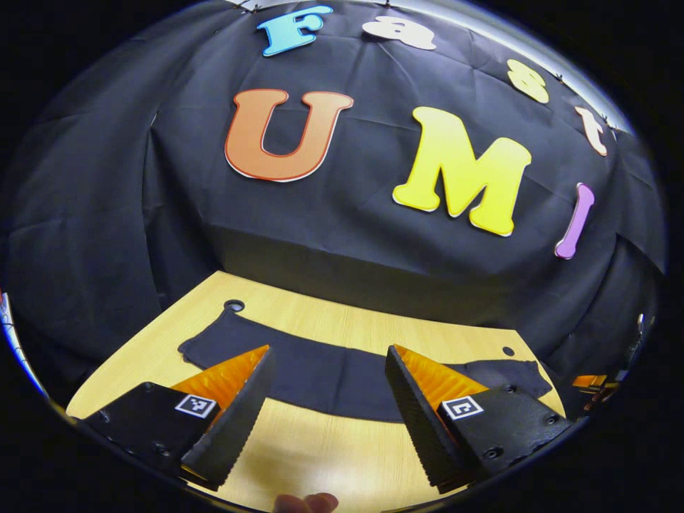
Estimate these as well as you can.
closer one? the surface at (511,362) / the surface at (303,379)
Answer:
The surface at (303,379).
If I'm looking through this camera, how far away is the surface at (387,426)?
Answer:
291 mm.
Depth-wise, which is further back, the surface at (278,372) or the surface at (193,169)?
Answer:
The surface at (193,169).
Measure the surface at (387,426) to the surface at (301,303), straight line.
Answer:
413 mm.
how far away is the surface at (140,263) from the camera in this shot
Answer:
512 mm.
